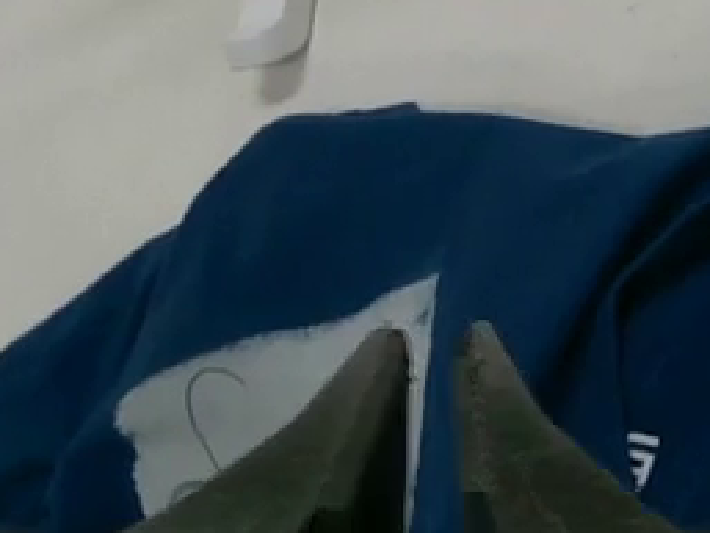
- How far is it from the surface at (443, 260) over to the surface at (589, 114), in metres?
- about 0.074m
- Quick one: depth of the surface at (424, 324), in metres?
- about 0.392m
- Tell me the distance from the viewpoint to the surface at (435, 528). Report lengths in metres.
- about 0.330m
- For this image, is the camera closer to the surface at (443, 260) or not, when compared with the surface at (106, 70)? Return a boolean.
- true
- What is the depth separation between the surface at (589, 114) and the surface at (45, 346), the farther of the two, in metres?
- about 0.178m
- I'm wondering how far the surface at (584, 45) is from the surface at (435, 528). Report lengths in metres.
- about 0.180m
- For this image, determine the depth of the surface at (584, 45). Report lengths in metres.
- about 0.390m
- From the surface at (424, 324), how far is the surface at (45, 346), in metres?
- about 0.244m
